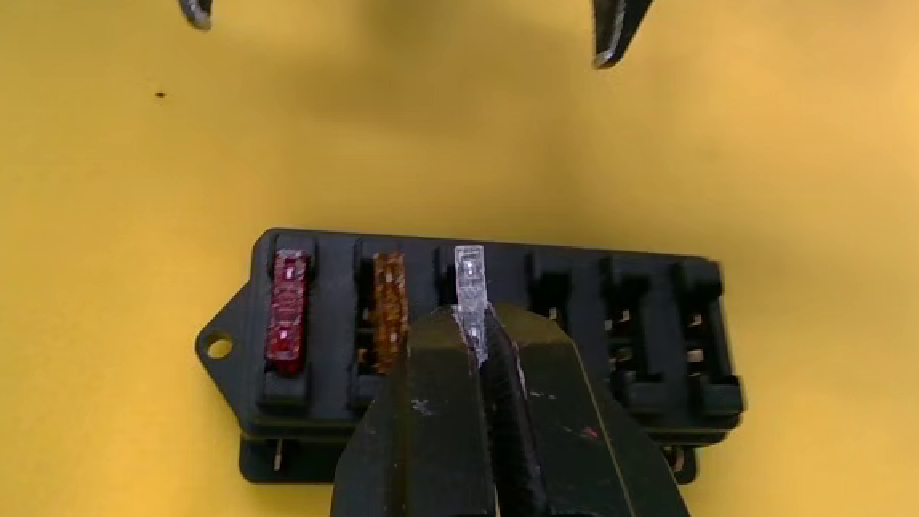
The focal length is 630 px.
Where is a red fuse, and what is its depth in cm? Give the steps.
Pixel: (284, 340)
Edges: (283, 373), (290, 250)
Span in pixels = sqrt((290 - 283)^2 + (373 - 250)^2) = 123 px
True span: about 2.1 cm
Depth = focal length * true span / span in pixels = 630 * 2.1 / 123 = 10.8 cm
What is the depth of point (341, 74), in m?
0.15
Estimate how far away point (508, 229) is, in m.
0.14
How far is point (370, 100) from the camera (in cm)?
14.6
